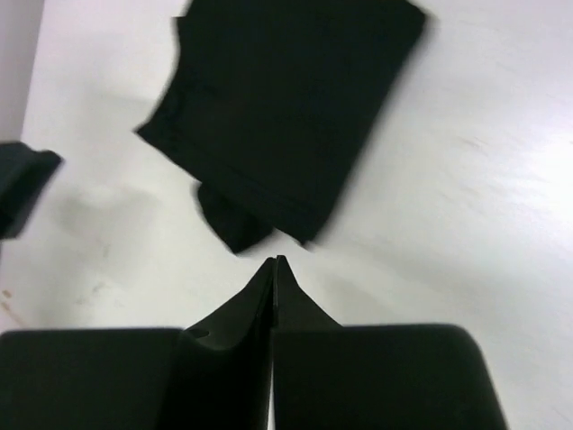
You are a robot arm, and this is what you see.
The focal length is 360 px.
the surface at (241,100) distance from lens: 29.7 cm
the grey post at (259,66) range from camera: grey post not found
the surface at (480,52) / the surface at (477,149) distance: 5.6 cm
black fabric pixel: (286,117)
